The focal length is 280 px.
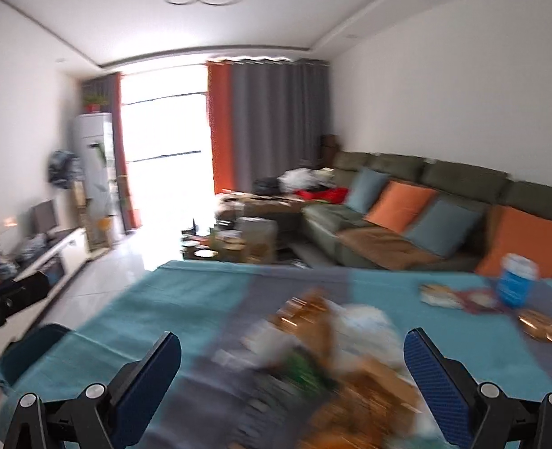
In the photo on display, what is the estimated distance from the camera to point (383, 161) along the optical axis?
7.700ft

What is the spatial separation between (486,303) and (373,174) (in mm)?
2061

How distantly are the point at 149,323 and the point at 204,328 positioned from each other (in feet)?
0.28

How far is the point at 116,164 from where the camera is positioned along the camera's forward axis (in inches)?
129.49

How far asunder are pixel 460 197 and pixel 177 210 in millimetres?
3637

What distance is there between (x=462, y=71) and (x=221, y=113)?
297.3cm

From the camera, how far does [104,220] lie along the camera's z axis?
294.8 centimetres

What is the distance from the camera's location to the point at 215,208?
264.1 cm

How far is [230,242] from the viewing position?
1.21m

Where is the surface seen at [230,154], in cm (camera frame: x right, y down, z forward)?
(-63.4, -98.6, 372.9)

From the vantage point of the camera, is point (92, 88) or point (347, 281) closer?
point (347, 281)

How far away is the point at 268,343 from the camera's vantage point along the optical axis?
0.802 ft

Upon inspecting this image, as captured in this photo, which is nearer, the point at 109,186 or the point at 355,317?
the point at 355,317

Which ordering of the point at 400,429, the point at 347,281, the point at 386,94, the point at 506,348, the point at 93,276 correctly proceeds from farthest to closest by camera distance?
the point at 386,94 → the point at 93,276 → the point at 347,281 → the point at 506,348 → the point at 400,429

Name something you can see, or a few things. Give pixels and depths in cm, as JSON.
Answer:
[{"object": "blue tub", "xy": [515, 279], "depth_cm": 30.4}]

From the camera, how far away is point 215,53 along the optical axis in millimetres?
3130

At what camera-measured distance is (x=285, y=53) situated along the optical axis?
3.36 metres

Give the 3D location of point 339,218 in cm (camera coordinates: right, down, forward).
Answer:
(46.9, -4.7, 201.4)
